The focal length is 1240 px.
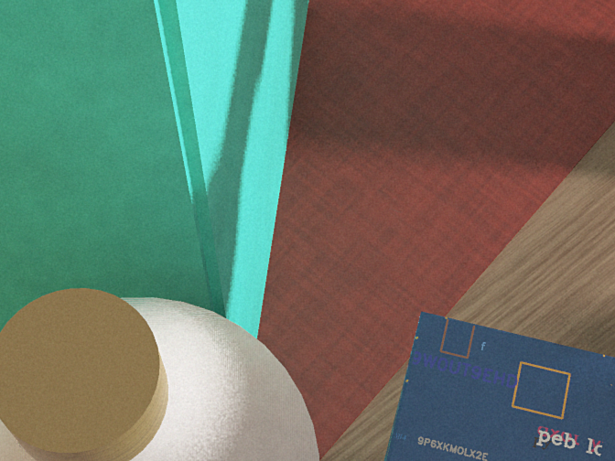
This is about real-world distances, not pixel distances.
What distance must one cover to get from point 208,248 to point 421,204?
23.2 centimetres

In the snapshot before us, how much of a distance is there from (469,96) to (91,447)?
41.7 centimetres

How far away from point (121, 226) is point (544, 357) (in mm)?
120

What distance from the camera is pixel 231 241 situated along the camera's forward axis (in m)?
0.398

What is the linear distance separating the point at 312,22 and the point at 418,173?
0.319 feet

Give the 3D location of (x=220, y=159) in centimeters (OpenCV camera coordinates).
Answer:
(-2.4, -2.0, 34.3)

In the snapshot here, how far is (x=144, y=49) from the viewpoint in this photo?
10.14 inches

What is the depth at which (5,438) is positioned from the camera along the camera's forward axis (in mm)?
242

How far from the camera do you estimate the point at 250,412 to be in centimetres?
26.5

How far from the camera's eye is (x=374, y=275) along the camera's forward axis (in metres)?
0.559

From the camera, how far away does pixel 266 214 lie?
20.49 inches

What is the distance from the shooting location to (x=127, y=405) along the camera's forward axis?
0.697 ft

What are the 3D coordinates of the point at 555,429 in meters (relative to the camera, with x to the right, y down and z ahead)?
(0.063, 0.050, 0.315)

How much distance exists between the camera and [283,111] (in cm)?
54.2

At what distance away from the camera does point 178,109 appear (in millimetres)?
285

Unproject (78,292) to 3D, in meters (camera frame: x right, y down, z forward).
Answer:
(-0.041, 0.011, 0.221)
